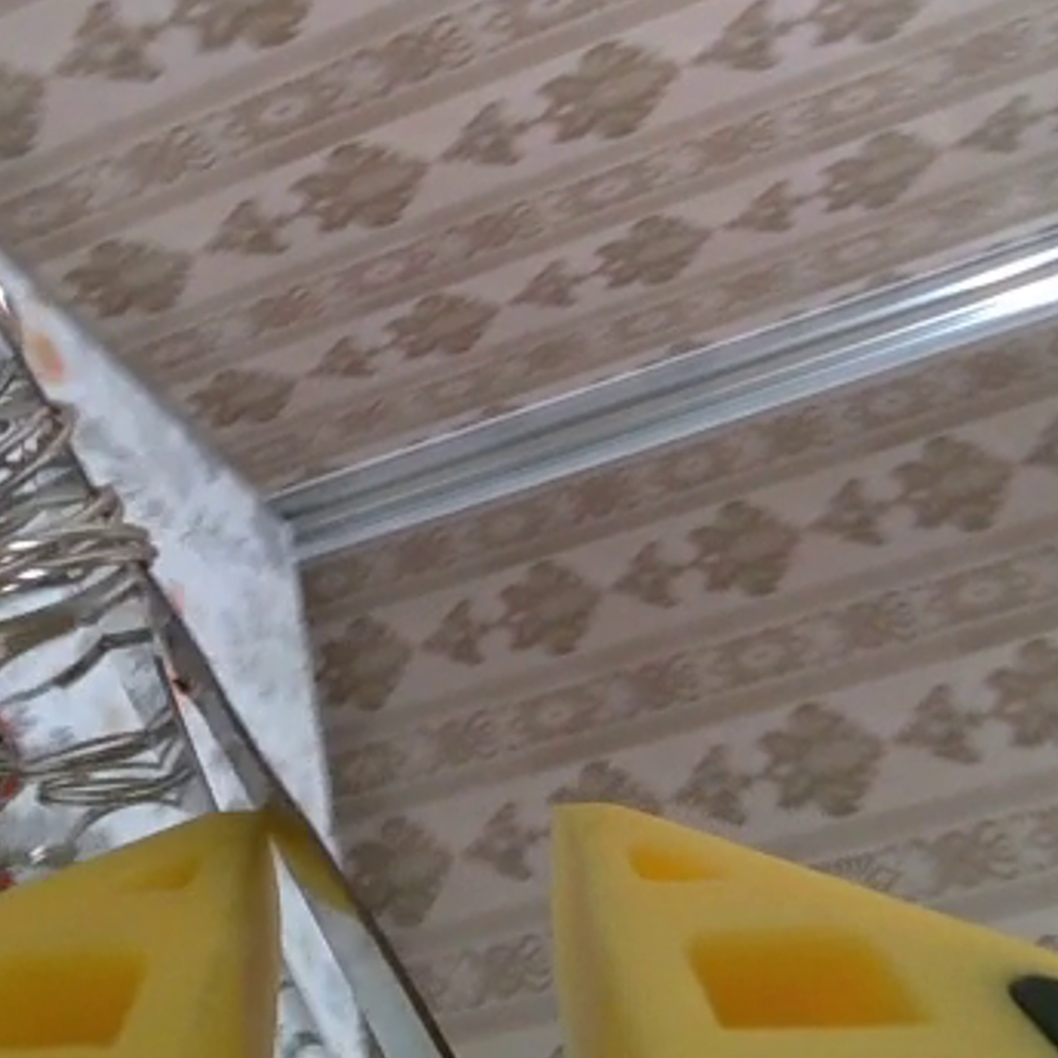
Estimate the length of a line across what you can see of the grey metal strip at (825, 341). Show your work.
Actual span ≈ 5.2 cm
Opposite edges: (816, 312), (840, 385)
Span in the image = sqrt((840 - 816)^2 + (385 - 312)^2) = 77 px
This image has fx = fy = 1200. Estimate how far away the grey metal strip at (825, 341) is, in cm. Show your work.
Depth = focal length * actual span / span in the image = 1200 * 5.2 / 77 = 81.0 cm
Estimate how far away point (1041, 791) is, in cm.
66.7
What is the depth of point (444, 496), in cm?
86.5
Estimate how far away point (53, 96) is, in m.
0.541
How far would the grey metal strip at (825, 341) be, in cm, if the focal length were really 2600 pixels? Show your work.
Depth = focal length * actual span / span in the image = 2600 * 5.2 / 77 = 175.6 cm
